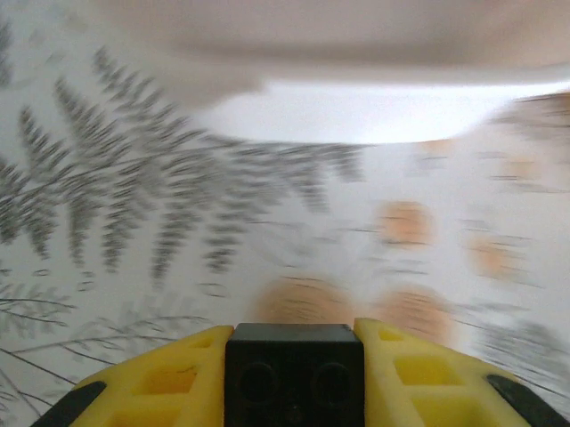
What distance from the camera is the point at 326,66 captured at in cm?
14.6

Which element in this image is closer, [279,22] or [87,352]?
[87,352]

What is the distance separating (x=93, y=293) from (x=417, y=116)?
0.14 m

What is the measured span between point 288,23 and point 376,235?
0.10 m

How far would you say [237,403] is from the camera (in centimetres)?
7.3

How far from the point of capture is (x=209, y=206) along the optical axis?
0.13m

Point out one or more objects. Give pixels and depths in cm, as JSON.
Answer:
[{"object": "black lego", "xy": [294, 374], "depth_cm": 7.4}, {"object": "white tray", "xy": [356, 111], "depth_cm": 14.4}]

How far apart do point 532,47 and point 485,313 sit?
0.12 metres

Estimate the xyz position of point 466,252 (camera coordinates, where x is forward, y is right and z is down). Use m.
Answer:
(0.137, 0.071, 0.015)

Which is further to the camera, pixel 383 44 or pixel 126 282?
pixel 383 44

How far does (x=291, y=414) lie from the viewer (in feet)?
0.24

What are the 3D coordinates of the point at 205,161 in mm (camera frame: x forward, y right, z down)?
(138, -33, -21)

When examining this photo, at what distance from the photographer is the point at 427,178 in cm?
14.2

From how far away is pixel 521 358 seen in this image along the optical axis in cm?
13.0

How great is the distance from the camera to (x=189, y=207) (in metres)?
0.13

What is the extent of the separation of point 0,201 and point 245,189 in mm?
93

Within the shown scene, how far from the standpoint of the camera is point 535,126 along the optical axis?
5.87 inches
